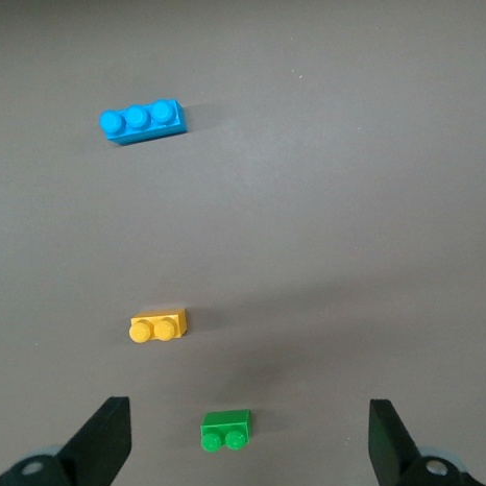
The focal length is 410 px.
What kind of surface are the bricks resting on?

A plain, smooth grey surface

How far back from the lens is the small green plastic two-stud brick at x=225, y=431 (centimeters)? Return JSON.

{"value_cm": 52.9}

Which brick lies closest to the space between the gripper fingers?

The green brick

Quick check: width of the small green plastic two-stud brick at x=225, y=431 (centimeters)? Return JSON.

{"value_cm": 6.5}

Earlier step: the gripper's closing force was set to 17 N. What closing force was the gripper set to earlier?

17 N

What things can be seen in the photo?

Blue, yellow and green toy bricks, and two black gripper fingers

